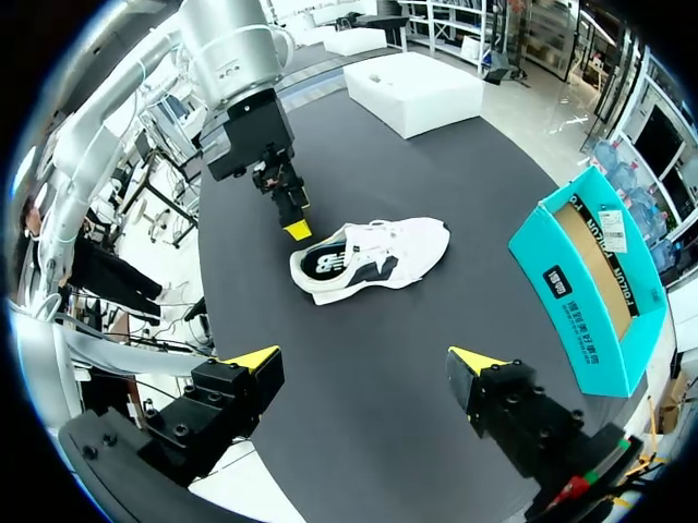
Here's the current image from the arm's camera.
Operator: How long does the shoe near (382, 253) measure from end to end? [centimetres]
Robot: 28.5 centimeters.
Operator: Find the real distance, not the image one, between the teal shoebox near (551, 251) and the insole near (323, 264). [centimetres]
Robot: 39.7 centimeters.
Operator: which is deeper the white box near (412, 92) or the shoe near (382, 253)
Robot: The white box.
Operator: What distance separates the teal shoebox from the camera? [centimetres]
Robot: 28.9 centimeters.
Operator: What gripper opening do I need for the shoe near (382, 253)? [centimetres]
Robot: 10.5 centimeters.
